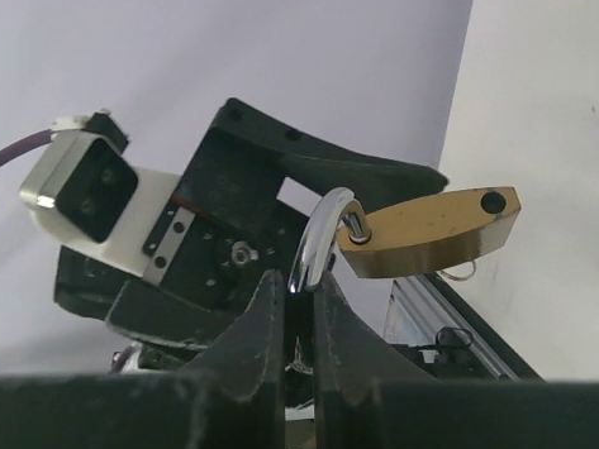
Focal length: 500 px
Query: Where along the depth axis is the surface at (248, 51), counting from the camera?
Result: Approximately 73.8 cm.
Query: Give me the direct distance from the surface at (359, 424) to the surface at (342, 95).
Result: Approximately 77.5 cm.
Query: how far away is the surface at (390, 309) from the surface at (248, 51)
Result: Approximately 51.9 cm.
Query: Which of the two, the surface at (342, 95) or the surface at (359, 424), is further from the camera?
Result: The surface at (342, 95).
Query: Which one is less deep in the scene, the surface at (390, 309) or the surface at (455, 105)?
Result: The surface at (455, 105).
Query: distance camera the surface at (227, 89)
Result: Approximately 75.1 cm.
